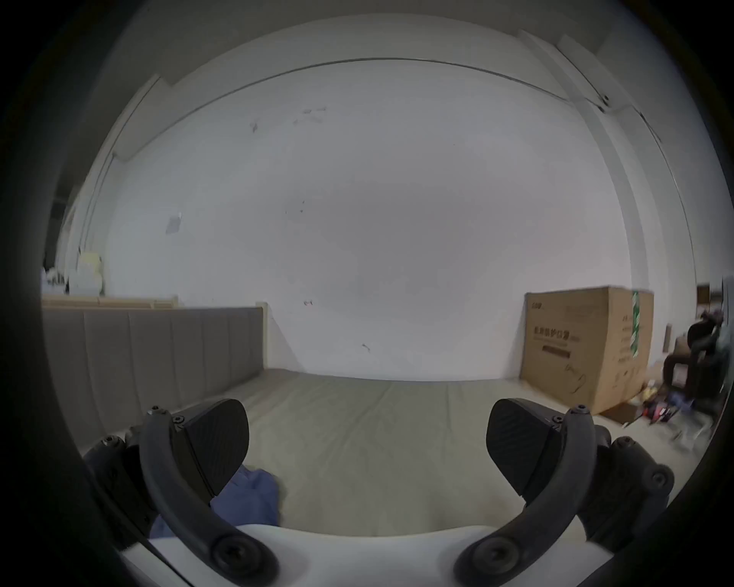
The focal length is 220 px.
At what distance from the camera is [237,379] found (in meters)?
0.851

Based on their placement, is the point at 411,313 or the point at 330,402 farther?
the point at 411,313

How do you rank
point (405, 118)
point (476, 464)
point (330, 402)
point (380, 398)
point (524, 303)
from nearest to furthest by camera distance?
point (476, 464), point (330, 402), point (380, 398), point (524, 303), point (405, 118)

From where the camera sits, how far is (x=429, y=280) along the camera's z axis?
3.652ft

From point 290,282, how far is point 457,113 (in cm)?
166.3

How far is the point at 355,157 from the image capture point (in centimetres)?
118.5

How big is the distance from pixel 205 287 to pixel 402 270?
52.25 inches

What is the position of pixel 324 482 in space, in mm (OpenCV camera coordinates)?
(-94, 410, 347)

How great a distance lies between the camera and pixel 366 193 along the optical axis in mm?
1165

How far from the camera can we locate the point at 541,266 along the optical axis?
3.420 feet

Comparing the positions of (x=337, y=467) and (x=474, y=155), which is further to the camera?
(x=474, y=155)

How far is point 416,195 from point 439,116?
2.399 feet

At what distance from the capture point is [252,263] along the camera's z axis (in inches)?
47.78

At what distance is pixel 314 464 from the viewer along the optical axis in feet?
1.339

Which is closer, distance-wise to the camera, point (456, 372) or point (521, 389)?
point (521, 389)

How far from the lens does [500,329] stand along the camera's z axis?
1.064 metres

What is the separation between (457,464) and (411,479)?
133 mm

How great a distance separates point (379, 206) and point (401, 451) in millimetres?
1139

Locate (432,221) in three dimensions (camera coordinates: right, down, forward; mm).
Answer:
(357, -405, 1123)

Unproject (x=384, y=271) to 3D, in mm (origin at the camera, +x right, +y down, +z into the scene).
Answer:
(91, -122, 1138)

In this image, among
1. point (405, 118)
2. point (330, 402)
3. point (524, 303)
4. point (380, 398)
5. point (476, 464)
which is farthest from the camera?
point (405, 118)

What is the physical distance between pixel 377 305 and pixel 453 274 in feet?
1.457

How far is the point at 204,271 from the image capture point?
1.251m
